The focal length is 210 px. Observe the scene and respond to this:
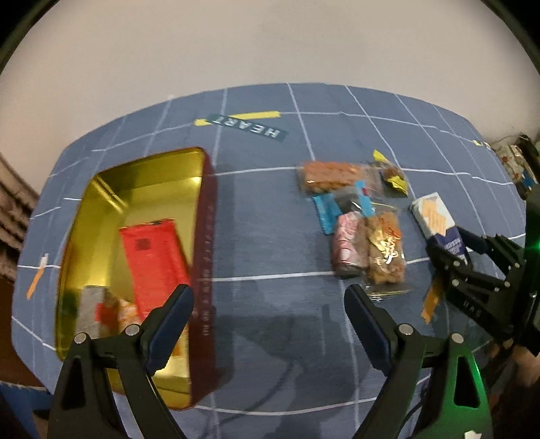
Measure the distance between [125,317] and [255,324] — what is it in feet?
0.395

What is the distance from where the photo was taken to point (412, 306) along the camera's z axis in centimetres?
15.7

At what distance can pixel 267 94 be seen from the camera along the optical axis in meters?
0.327

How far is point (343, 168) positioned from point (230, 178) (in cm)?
13.1

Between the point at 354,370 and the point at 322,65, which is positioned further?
the point at 322,65

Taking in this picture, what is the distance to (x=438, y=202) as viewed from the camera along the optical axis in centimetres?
19.0

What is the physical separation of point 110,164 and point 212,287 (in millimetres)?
300

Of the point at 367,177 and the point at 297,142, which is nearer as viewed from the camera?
the point at 367,177

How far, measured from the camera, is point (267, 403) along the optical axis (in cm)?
13.0

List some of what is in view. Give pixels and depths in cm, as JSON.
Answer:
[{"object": "red pack", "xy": [155, 263], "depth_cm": 16.7}]

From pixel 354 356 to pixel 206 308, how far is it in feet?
0.436

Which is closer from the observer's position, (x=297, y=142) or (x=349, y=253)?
(x=349, y=253)

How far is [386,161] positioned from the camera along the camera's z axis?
21.6 cm

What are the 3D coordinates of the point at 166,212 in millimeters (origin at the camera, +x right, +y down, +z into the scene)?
(-119, -20, 220)

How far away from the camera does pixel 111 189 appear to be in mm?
229

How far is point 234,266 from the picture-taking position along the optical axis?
0.620 ft

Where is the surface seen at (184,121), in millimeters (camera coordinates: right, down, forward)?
(-147, -189, 306)

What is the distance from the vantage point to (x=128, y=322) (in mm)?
141
